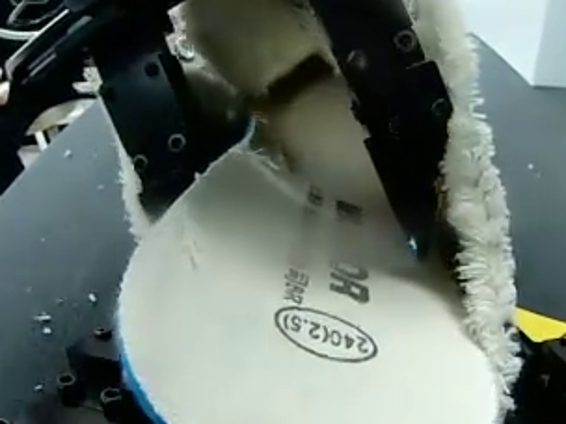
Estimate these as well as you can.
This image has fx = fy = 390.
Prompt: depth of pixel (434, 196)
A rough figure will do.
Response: 9 centimetres

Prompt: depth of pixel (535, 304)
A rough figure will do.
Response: 12 centimetres

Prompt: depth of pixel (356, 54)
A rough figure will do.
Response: 8 centimetres

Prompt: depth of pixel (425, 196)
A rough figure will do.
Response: 9 centimetres

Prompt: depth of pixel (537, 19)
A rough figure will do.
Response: 23 centimetres

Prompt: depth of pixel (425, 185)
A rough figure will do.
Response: 9 centimetres

